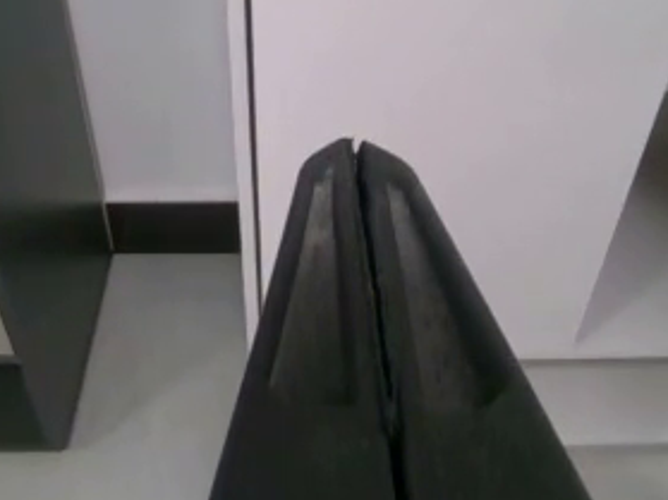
the point at x=501, y=261 distance to camera ... 56.9cm
the point at x=484, y=156 distance to camera ... 49.9cm
the point at x=168, y=417 distance to camera ... 77.0cm
the point at x=353, y=10 distance to camera ... 41.9cm
